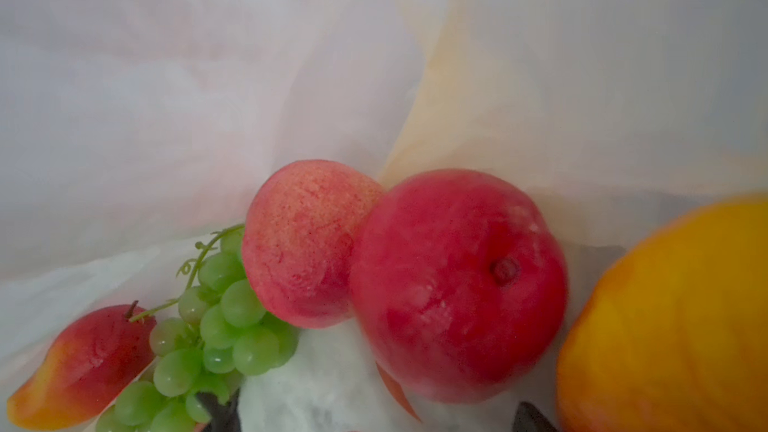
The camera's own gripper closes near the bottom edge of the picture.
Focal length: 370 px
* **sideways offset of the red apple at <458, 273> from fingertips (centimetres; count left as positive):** -2
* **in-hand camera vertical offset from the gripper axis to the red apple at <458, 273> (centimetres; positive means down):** -4
